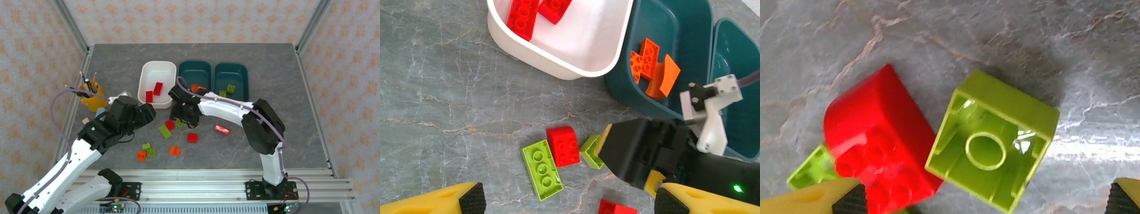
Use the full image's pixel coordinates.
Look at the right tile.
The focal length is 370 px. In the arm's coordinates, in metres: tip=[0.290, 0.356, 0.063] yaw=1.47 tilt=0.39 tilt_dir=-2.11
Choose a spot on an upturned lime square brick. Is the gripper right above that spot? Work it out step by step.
Upturned lime square brick: at (992, 140)
Spot straight below the gripper: (1011, 149)
Error right in the picture ≈ -0.007 m
Error up in the picture ≈ 0.000 m
Picture right, in the arm's axes = (cos(yaw), sin(yaw)) = (cos(1.47), sin(1.47)) = (0.101, 0.995)
Picture up, in the arm's axes = (-sin(yaw), cos(yaw)) = (-0.995, 0.101)
Move = error right × picture right + error up × picture up = -0.007 × (0.101, 0.995) + 0.000 × (-0.995, 0.101) = (-0.001, -0.007) m
Goal = tip + move = (0.290, 0.356) + (-0.001, -0.007) = (0.289, 0.349) m
Distance to move = √((-0.001)² + (-0.007)²) = 0.007 m
Lined up (within 0.02 m)? 0.007 < 0.02, so yes
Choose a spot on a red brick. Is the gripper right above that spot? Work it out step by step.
Red brick: at (879, 136)
Spot straight below the gripper: (1011, 149)
Error right in the picture ≈ -0.047 m
Error up in the picture ≈ -0.004 m
Picture right, in the arm's axes = (cos(yaw), sin(yaw)) = (cos(1.47), sin(1.47)) = (0.101, 0.995)
Picture up, in the arm's axes = (-sin(yaw), cos(yaw)) = (-0.995, 0.101)
Move = error right × picture right + error up × picture up = -0.047 × (0.101, 0.995) + (-0.004) × (-0.995, 0.101) = (-0.001, -0.047) m
Goal = tip + move = (0.290, 0.356) + (-0.001, -0.047) = (0.289, 0.309) m
Distance to move = √((-0.001)² + (-0.047)²) = 0.047 m
Lined up (within 0.02 m)? 0.047 ≥ 0.02, so no
